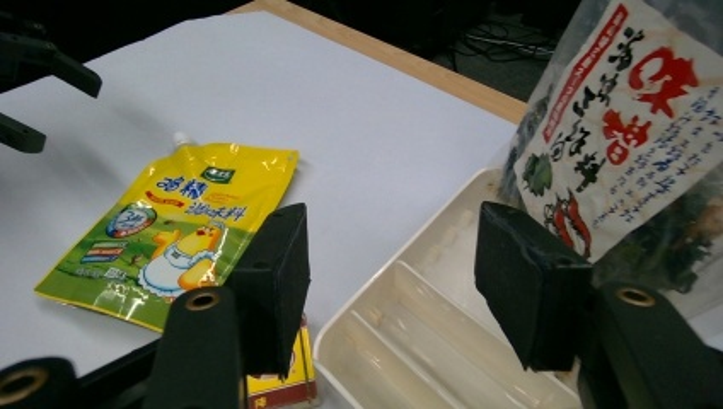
Prompt: Give me the direct distance from the spot at (161, 321) to the spot at (713, 230). In m, please. Round it. Tell me briefly.
Response: ~0.32 metres

Prompt: Can you tell me whether the spot at (268, 328) or the spot at (529, 133) is closer to the camera? Answer in a sentence.
Response: It looks like the spot at (268, 328) is nearer.

Prompt: Assess if the spot at (161, 321) is at a larger distance from the camera than the spot at (660, 123). (yes/no)
Response: Yes.

